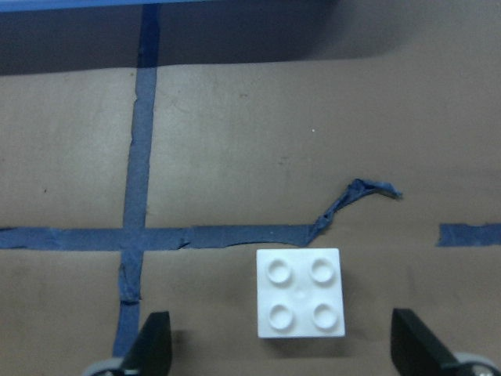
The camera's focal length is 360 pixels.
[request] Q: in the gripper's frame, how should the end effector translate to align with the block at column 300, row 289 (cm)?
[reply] 0.6 cm to the right and 2.3 cm up
